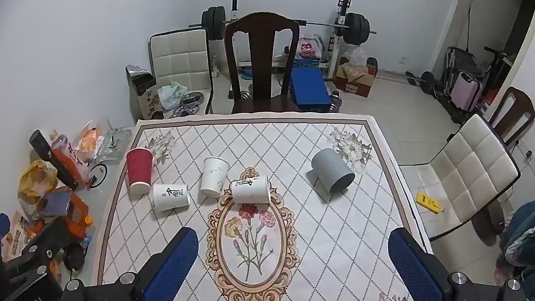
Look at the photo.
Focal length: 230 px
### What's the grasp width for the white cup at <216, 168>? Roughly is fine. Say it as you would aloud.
six centimetres

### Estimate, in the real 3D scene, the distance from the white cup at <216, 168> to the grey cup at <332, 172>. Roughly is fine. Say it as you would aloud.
twenty-nine centimetres

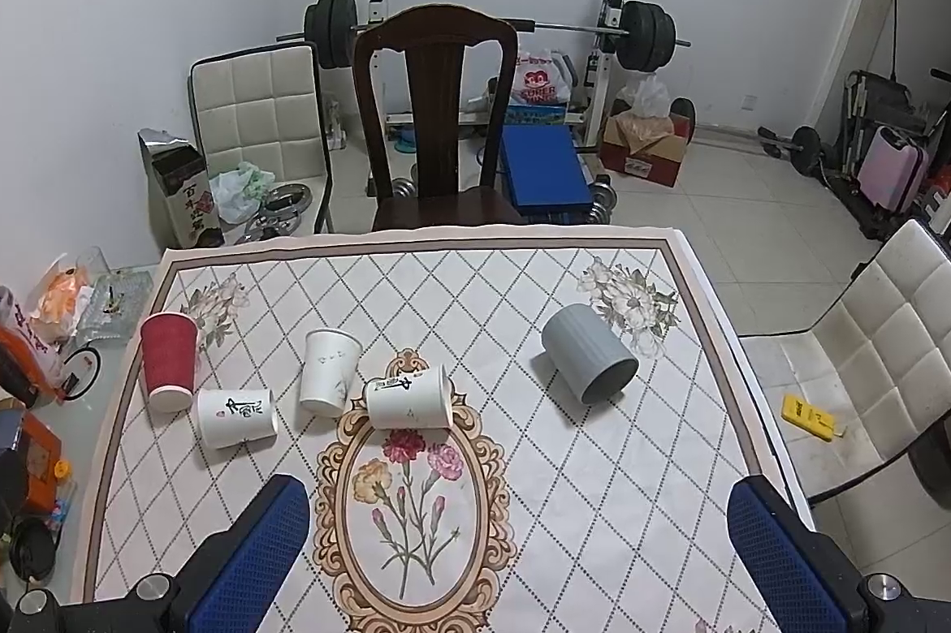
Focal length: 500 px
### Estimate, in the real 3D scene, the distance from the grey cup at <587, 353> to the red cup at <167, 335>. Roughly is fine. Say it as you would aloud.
fifty-three centimetres

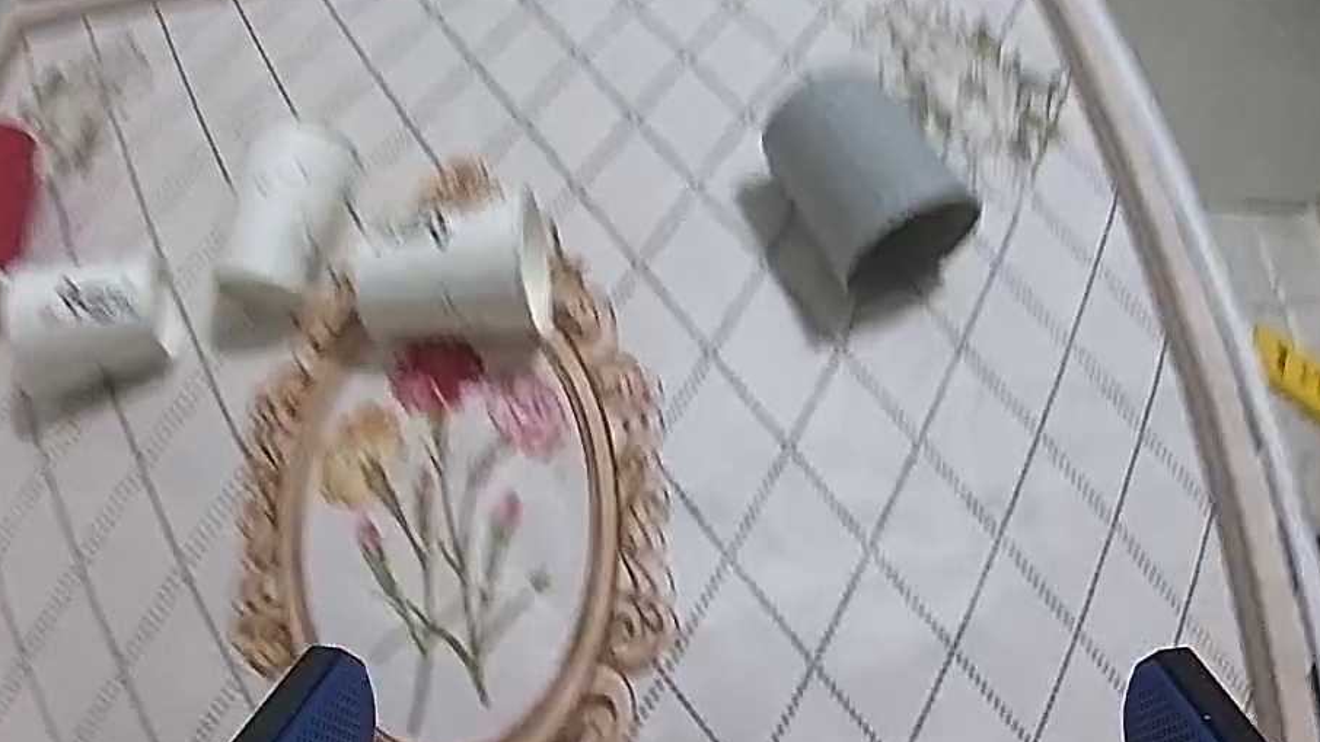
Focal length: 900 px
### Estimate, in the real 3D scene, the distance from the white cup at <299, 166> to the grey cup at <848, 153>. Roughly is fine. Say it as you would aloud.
twenty-eight centimetres

